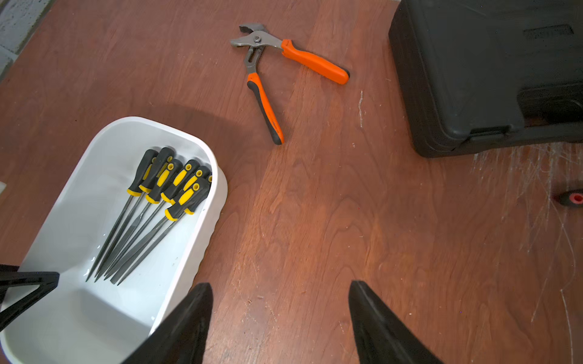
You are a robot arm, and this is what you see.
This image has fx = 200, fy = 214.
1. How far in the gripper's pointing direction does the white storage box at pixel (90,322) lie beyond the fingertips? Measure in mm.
80 millimeters
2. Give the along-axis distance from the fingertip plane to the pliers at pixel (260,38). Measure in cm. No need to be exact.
30 centimeters
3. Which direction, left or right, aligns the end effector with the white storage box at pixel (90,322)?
Left
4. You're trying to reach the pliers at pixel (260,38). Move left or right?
Left
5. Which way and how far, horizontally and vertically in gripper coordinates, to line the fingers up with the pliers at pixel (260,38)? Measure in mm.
Left by 39 millimeters, up by 128 millimeters
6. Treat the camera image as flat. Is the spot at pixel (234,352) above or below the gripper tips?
Below
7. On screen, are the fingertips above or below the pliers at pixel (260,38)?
Below
